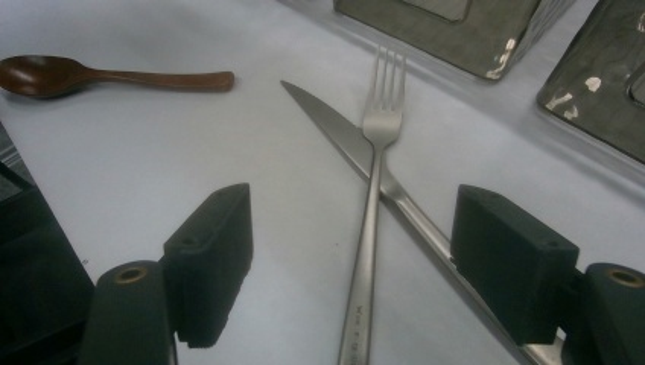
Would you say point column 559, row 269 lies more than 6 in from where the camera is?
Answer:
No.
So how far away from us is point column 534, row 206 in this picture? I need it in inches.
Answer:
6.9 in.
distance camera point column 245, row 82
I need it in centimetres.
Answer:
24.2 cm.
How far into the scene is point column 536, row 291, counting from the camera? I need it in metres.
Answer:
0.066 m.
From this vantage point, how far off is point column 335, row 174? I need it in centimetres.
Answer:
19.6 cm.
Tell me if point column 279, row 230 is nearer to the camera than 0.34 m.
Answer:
Yes.
